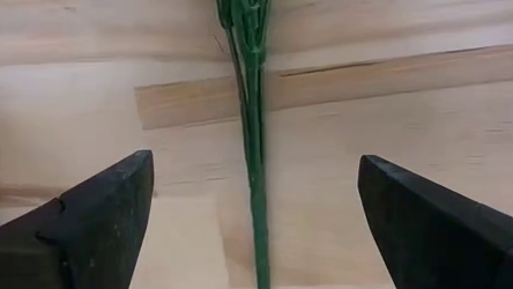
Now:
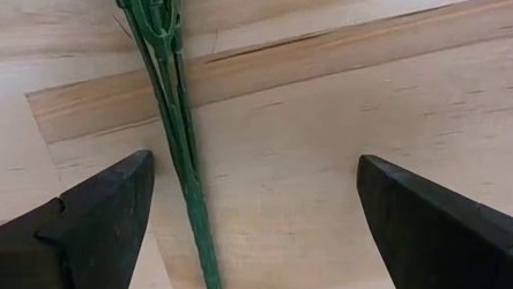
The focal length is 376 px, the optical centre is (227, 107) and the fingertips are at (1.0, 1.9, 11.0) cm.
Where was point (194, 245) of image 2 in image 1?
[251, 232]
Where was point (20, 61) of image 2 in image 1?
[136, 62]
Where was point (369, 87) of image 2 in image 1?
[416, 108]
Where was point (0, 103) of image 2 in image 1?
[114, 93]
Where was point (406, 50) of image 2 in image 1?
[449, 80]
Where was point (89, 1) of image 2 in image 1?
[196, 21]
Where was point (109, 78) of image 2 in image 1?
[203, 81]
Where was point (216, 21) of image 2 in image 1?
[293, 44]
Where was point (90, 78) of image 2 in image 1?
[189, 79]
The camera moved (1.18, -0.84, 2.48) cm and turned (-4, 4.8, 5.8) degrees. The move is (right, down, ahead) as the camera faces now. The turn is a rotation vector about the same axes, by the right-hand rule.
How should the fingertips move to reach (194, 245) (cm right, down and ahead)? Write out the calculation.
In image 1: (251, 232)
Lens distortion: small
Corrected for the turn = (251, 232) rotated by (4, -4.8, -5.8) degrees = (230, 202)
Disparity in y = 202 - 245 = -43 px
Pixels from centre = 202 - 107 = 95 px
Depth = (focal length * move down - pixels from centre * move ahead) / disparity = (376 * (-0.84) - 95 * 2.48) / (-43) = (-315.84 - 235.6) / (-43) = -551.44 / (-43) = 12.8 cm
Right of the camera = (x - centre x) * depth / focal length = (194 - 227) * 12.8 / 376 = -1.1 cm
Down from the camera = (y - centre y) * depth / focal length = (245 - 107) * 12.8 / 376 = 4.7 cm
Offset = (right, down, depth) - fingertips = (-1.1, 4.7, 12.8) - (1.0, 1.9, 11.0) = (-2.1, 2.8, 1.8) cm
Would closing now pinch that exact spot? no
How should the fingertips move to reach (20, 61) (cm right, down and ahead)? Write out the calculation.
In image 1: (136, 62)
Lens distortion: small
Corrected for the turn = (136, 62) rotated by (4, -4.8, -5.8) degrees = (95, 45)
Disparity in x = 95 - 20 = 75 px
Pixels from centre = 95 - 227 = -132 px
Depth = (focal length * move right - pixels from centre * move ahead) / disparity = (376 * 1.18 - (-132) * 2.48) / 75 = (443.68 - (-327.36)) / 75 = 771.04 / 75 = 10.3 cm
Right of the camera = (x - centre x) * depth / focal length = (20 - 227) * 10.3 / 376 = -5.7 cm
Down from the camera = (y - centre y) * depth / focal length = (61 - 107) * 10.3 / 376 = -1.3 cm
Offset = (right, down, depth) - fingertips = (-5.7, -1.3, 10.3) - (1.0, 1.9, 11.0) = (-6.7, -3.2, -0.7) cm
Would closing now pinch that exact spot? no
